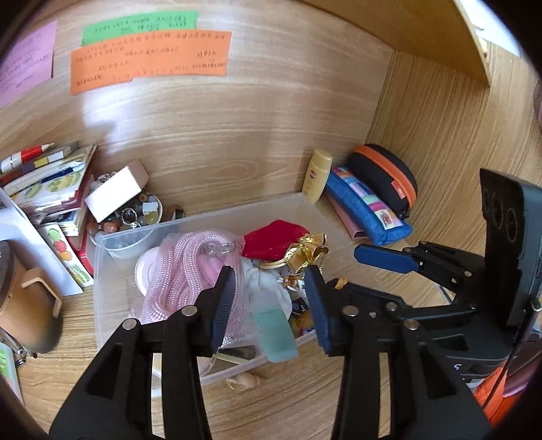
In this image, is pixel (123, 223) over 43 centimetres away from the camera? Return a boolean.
false
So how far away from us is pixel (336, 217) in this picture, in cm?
38
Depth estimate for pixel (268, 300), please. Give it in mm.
168
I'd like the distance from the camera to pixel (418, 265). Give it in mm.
139
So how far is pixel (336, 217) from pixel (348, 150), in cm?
15
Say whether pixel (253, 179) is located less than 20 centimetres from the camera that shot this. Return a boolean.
false
